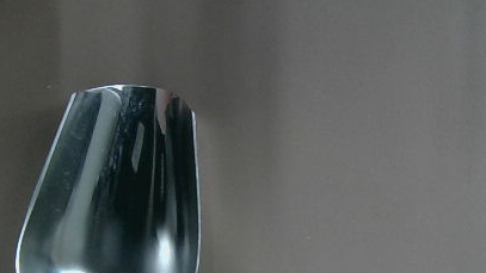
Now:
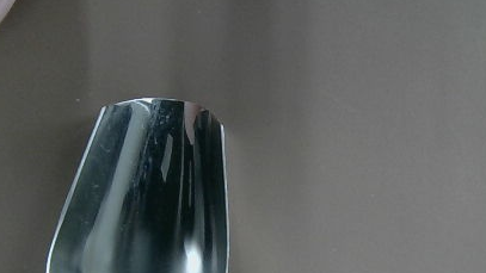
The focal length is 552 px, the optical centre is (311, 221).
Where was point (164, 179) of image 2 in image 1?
[135, 168]
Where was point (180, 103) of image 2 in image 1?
[152, 90]
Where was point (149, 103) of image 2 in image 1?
[120, 90]
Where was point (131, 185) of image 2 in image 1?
[103, 173]
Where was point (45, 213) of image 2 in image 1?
[17, 202]
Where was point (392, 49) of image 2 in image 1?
[365, 37]
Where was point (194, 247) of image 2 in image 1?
[166, 236]
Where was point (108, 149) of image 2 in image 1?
[78, 137]
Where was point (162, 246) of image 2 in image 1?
[135, 234]
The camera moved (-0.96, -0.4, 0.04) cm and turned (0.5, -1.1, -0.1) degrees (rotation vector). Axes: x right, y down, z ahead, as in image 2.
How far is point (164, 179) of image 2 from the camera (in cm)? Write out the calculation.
In image 1: (135, 168)
Lens distortion: small
With the camera's turn undone = (135, 168) rotated by (-0.5, 1.1, 0.1) degrees = (147, 173)
Disparity in x = 147 - 164 = -17 px
Pixels from centre = 147 - 311 = -164 px
Depth = (focal length * move right - pixels from centre * move ahead) / disparity = (552 * (-0.96) - (-164) * 0.04) / (-17) = (-529.92 - (-6.56)) / (-17) = -523.36 / (-17) = 30.8 cm
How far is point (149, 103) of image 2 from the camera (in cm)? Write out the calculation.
In image 1: (120, 90)
Lens distortion: small
With the camera's turn undone = (120, 90) rotated by (-0.5, 1.1, 0.1) degrees = (132, 96)
Disparity in x = 132 - 149 = -17 px
Pixels from centre = 132 - 311 = -179 px
Depth = (focal length * move right - pixels from centre * move ahead) / disparity = (552 * (-0.96) - (-179) * 0.04) / (-17) = (-529.92 - (-7.16)) / (-17) = -522.76 / (-17) = 30.8 cm
